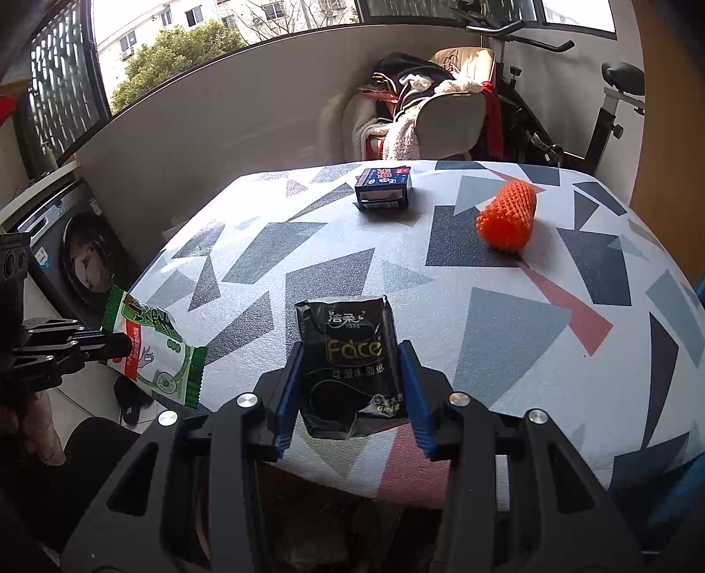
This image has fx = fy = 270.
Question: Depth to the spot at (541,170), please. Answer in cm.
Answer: Somewhere near 43 cm.

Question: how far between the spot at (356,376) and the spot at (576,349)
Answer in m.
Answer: Approximately 0.20 m.

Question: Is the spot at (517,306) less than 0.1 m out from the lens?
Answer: No

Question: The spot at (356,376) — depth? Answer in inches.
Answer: Roughly 4 in from the viewpoint.

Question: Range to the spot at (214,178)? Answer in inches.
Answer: It's roughly 44 in from the lens.

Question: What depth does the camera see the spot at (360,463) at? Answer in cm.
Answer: Roughly 16 cm.

